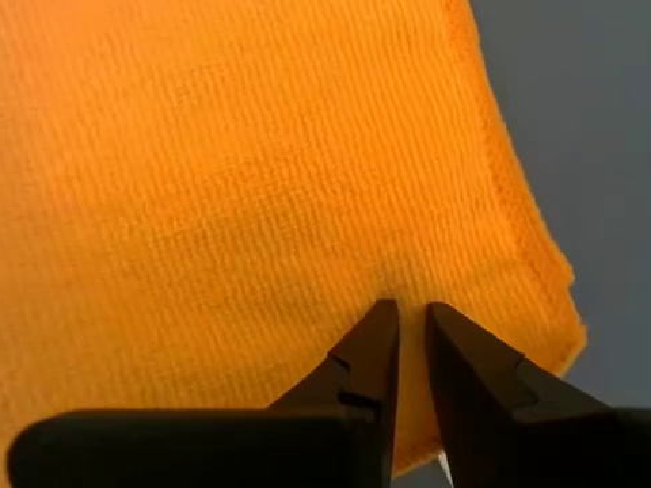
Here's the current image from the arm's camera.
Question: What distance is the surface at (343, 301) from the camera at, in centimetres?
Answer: 10.8

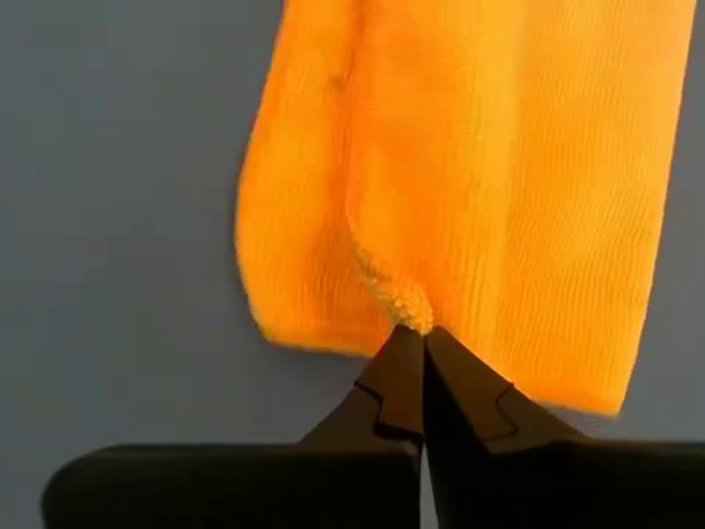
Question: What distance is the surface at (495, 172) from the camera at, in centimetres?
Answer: 13.8

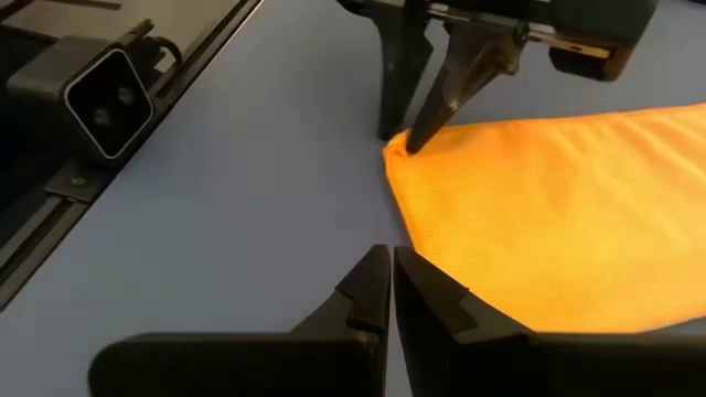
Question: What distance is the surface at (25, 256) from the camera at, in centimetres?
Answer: 15.9

